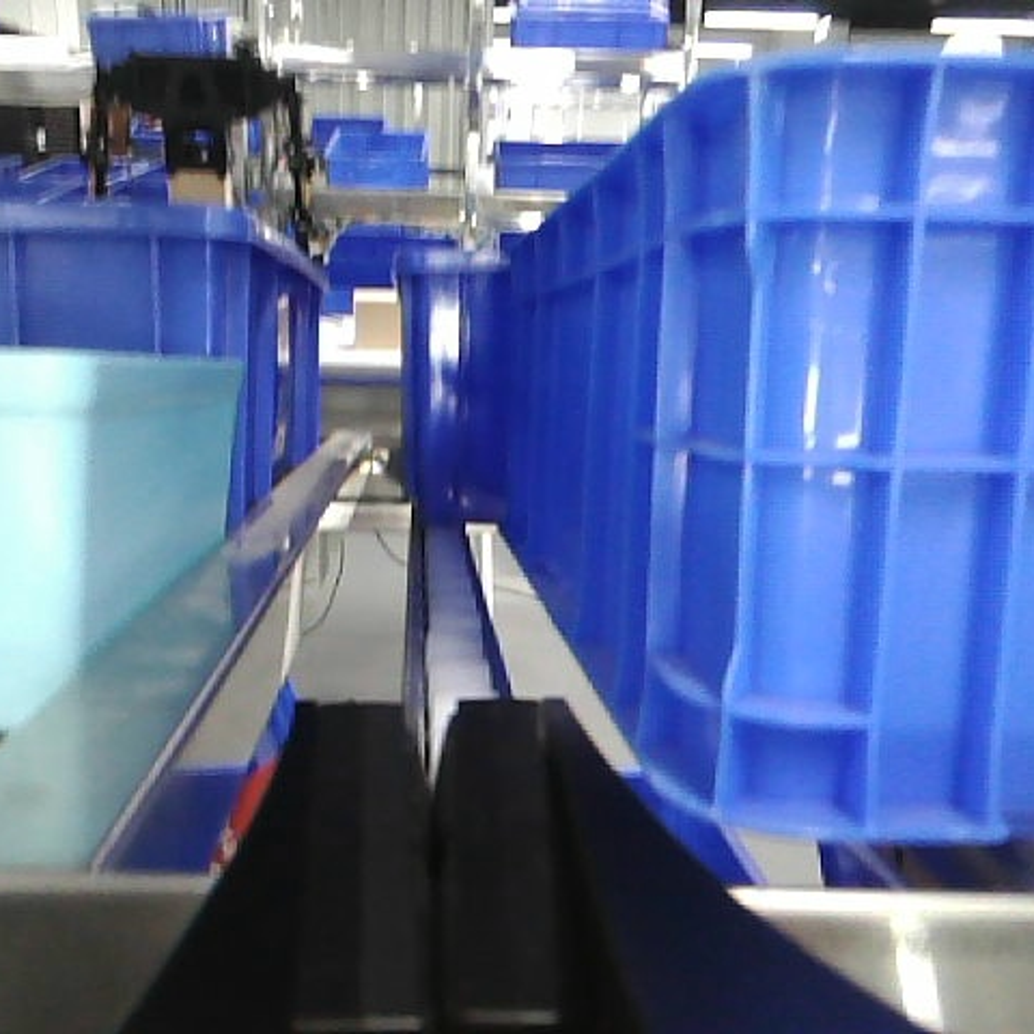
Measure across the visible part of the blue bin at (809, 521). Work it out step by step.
True span ≈ 16.7 cm
Opposite edges: (809, 57), (809, 834)
Span in the image = 834 - 57 = 777 px
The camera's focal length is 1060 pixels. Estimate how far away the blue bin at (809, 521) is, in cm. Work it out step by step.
Distance = focal length · true span / span in the image = 1060 · 16.7 / 777 = 22.8 cm
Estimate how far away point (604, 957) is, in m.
0.071
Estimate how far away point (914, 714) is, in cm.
24.0
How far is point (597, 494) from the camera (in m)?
0.361
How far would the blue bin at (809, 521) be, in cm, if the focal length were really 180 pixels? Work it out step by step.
Distance = focal length · true span / span in the image = 180 · 16.7 / 777 = 3.9 cm
